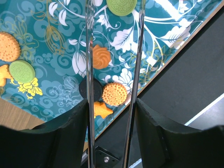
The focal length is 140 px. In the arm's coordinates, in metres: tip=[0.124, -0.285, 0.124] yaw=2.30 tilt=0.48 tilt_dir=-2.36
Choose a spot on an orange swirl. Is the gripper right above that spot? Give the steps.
Orange swirl: pixel (100, 58)
Spot straight below the gripper: (113, 71)
Error right in the image: about -0.022 m
Error up in the image: about 0.028 m
Image right, in the arm's axes = (cos(yaw), sin(yaw)) = (cos(2.30), sin(2.30)) = (-0.666, 0.746)
Image up, in the arm's axes = (-sin(yaw), cos(yaw)) = (-0.746, -0.666)
Move = error right * image right + error up * image up = -0.022 * (-0.666, 0.746) + 0.028 * (-0.746, -0.666) = (-0.006, -0.035) m
Goal = tip + move = (0.124, -0.285) + (-0.006, -0.035) = (0.118, -0.320) m
Length of the move = sqrt((-0.006)^2 + (-0.035)^2) = 0.036 m
Lined up (within 0.02 m)? 0.036 >= 0.02, so no
